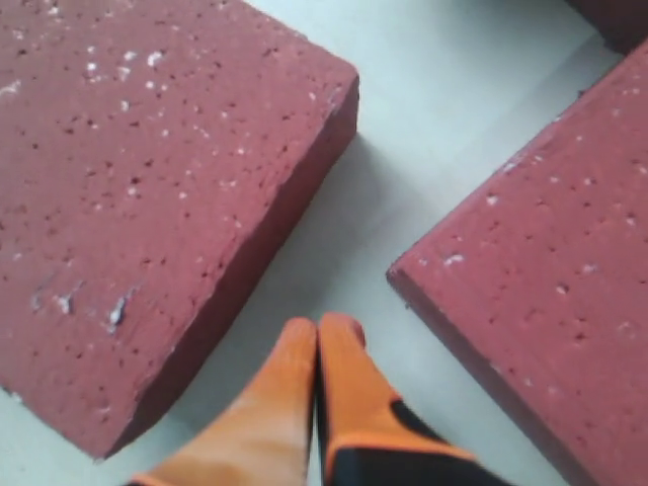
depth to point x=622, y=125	0.131 m
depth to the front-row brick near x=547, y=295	0.124 m
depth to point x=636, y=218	0.127 m
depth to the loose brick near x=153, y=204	0.130 m
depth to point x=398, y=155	0.180 m
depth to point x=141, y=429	0.136 m
